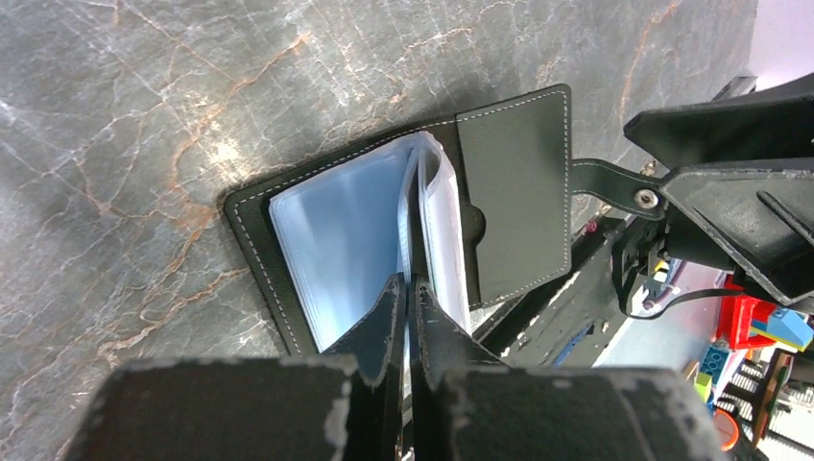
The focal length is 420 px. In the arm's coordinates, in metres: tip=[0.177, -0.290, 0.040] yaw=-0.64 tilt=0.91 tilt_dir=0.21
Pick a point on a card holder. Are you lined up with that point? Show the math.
Card holder: pixel (504, 139)
Where the gripper would land if lowered vertically: (375, 269)
Error right in the picture ≈ 0.059 m
Error up in the picture ≈ 0.049 m
Picture right, in the arm's axes = (cos(yaw), sin(yaw)) = (cos(-0.64), sin(-0.64)) = (0.802, -0.597)
Picture up, in the arm's axes = (-sin(yaw), cos(yaw)) = (0.597, 0.802)
Move = error right · picture right + error up · picture up = 0.059 · (0.802, -0.597) + 0.049 · (0.597, 0.802) = (0.077, 0.004) m
New position = tip + move = (0.177, -0.290) + (0.077, 0.004) = (0.254, -0.286) m
Length of the move = √(0.077² + 0.004²) = 0.077 m
Lined up (within 0.02 m)? 0.077 ≥ 0.02, so no
